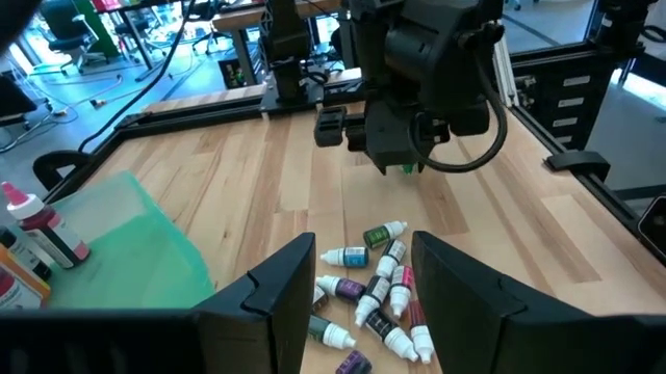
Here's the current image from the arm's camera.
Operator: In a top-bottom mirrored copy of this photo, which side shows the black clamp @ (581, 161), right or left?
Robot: right
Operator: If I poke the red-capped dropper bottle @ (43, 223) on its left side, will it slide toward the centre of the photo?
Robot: yes
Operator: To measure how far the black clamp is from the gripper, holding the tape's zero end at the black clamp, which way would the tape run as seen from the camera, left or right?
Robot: left
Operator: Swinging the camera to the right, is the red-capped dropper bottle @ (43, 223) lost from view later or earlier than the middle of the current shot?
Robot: earlier
